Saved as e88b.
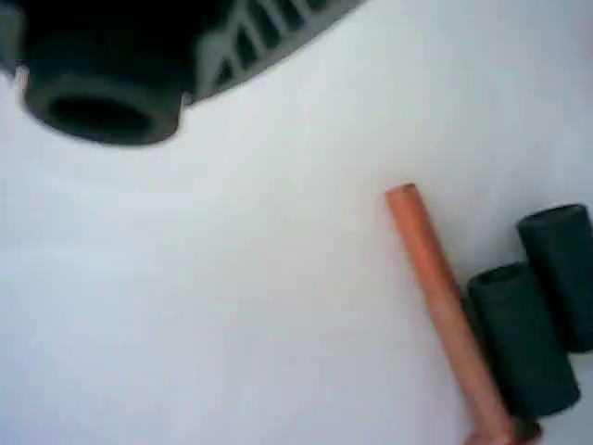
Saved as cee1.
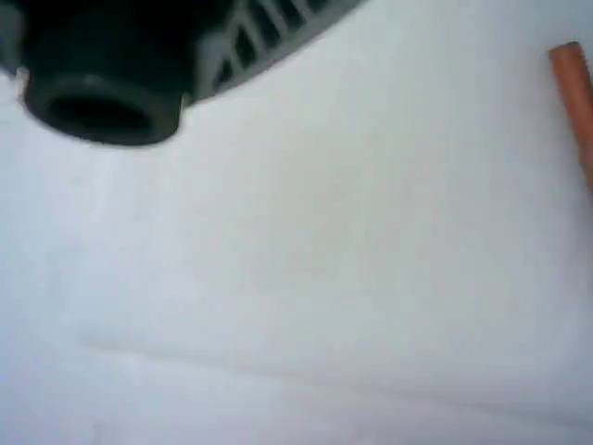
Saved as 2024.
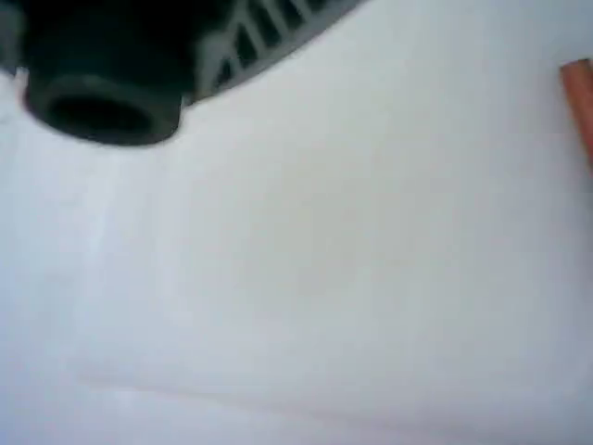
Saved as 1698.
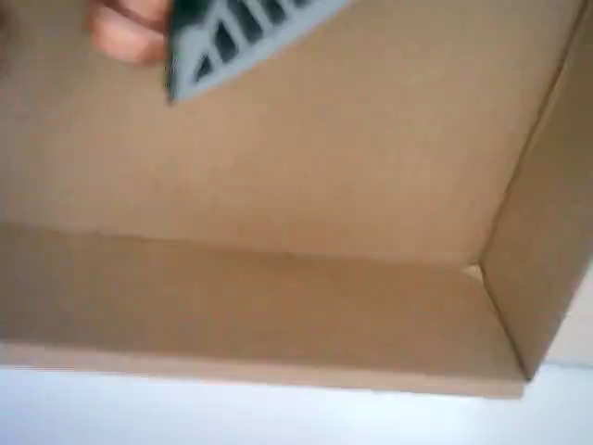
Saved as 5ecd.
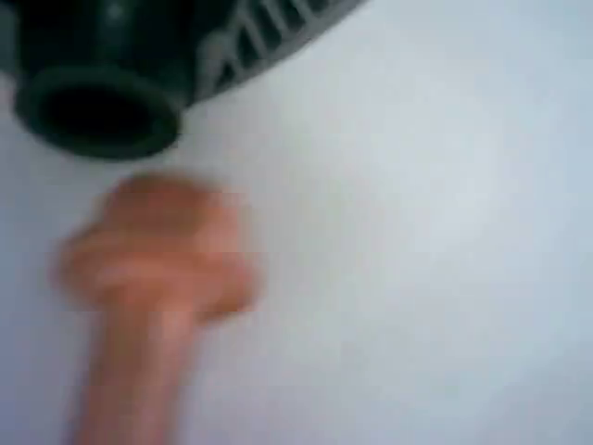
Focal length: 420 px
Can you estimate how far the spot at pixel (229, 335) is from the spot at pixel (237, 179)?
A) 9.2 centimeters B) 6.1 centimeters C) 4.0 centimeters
B) 6.1 centimeters
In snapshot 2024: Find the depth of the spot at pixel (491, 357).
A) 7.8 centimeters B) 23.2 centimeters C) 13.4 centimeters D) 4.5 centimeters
B) 23.2 centimeters
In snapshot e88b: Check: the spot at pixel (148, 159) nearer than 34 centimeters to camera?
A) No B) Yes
B) Yes
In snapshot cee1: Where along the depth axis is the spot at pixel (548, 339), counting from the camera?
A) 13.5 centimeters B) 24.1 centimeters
B) 24.1 centimeters
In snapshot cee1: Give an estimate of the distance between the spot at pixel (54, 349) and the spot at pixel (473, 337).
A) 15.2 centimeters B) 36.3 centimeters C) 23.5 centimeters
C) 23.5 centimeters
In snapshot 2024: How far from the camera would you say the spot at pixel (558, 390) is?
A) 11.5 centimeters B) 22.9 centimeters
B) 22.9 centimeters
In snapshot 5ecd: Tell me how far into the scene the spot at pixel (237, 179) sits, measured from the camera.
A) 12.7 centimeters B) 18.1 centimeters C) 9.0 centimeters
A) 12.7 centimeters
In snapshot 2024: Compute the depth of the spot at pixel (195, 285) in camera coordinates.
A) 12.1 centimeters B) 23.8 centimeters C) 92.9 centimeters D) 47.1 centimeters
B) 23.8 centimeters
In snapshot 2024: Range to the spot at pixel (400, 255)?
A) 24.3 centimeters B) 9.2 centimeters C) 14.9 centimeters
A) 24.3 centimeters
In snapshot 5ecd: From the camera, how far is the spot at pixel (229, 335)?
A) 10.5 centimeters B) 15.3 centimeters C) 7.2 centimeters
B) 15.3 centimeters
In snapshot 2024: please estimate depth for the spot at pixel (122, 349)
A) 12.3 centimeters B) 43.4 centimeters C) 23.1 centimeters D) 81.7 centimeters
C) 23.1 centimeters
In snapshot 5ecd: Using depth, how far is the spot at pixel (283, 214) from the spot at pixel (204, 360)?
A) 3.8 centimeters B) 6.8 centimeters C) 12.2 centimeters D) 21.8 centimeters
B) 6.8 centimeters
